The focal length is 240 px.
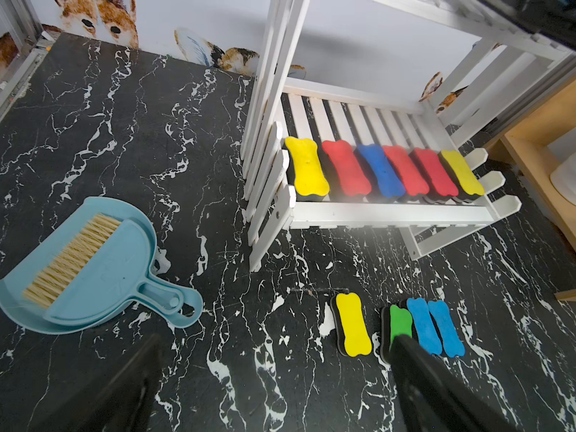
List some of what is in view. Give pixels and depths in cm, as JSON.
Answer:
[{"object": "loose green eraser", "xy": [400, 323], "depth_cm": 34.3}, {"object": "loose yellow eraser", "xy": [351, 323], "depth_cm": 32.1}, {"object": "blue dustpan", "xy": [89, 269], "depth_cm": 26.0}]

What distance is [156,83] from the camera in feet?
1.44

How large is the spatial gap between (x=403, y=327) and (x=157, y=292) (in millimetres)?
317

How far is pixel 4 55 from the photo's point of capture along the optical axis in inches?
15.38

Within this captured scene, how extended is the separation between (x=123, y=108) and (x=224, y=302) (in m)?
0.35

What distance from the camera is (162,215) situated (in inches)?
12.92

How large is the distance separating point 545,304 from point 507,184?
297mm

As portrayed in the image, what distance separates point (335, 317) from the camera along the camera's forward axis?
334 mm

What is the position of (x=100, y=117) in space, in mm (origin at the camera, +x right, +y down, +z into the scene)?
(-300, -147, 369)

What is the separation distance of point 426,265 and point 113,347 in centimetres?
46.6

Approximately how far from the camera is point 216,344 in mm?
279

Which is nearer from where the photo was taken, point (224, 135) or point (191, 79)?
point (224, 135)

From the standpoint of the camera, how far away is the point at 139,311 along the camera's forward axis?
0.886 ft

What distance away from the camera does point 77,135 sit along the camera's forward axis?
0.34 meters

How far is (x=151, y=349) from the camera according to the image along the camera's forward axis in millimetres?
79

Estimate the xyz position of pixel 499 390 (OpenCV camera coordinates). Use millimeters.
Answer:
(305, 236, 368)

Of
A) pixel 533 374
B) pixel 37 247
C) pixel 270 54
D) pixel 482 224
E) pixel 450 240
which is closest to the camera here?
pixel 270 54

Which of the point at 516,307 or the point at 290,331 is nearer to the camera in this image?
the point at 290,331
